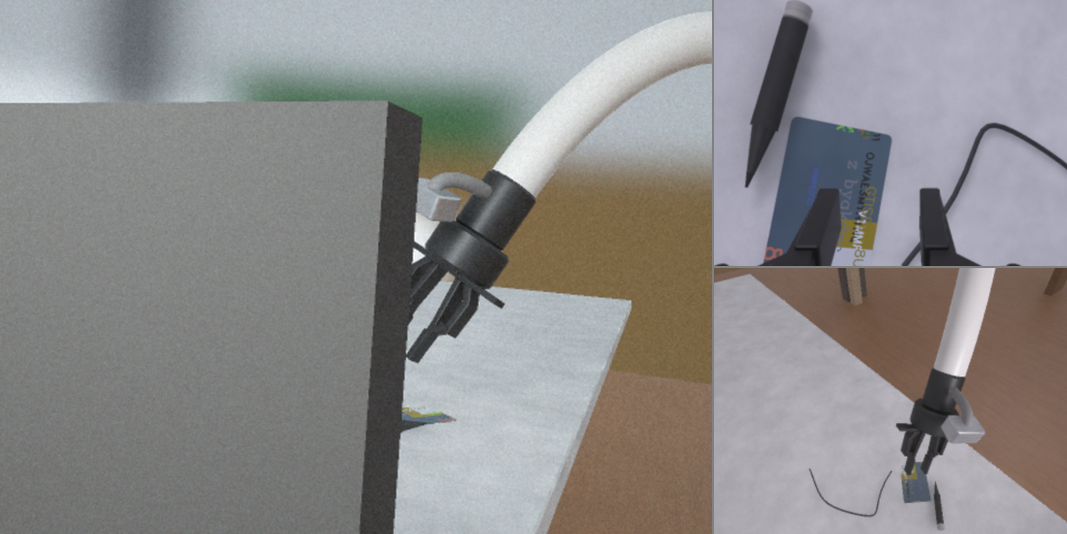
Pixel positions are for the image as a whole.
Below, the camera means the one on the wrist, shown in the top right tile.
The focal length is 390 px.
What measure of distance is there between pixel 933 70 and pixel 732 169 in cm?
11.8

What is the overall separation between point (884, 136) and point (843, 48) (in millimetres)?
51

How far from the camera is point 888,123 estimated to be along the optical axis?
0.701ft

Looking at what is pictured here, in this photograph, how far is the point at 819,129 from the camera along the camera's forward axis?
20.0cm

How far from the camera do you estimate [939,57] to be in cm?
22.4

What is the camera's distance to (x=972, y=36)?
23.2cm

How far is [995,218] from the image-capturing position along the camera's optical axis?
23.7 centimetres

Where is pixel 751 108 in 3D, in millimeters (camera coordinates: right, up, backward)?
(-67, 12, -190)

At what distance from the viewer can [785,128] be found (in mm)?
195

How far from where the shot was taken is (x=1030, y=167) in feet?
0.806

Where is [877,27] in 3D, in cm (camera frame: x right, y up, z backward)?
(-0.7, 5.7, -21.2)

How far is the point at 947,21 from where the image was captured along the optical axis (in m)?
0.226

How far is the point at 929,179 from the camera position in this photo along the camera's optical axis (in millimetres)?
222

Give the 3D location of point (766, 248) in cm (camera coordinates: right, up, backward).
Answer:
(-6.0, -5.6, -19.1)
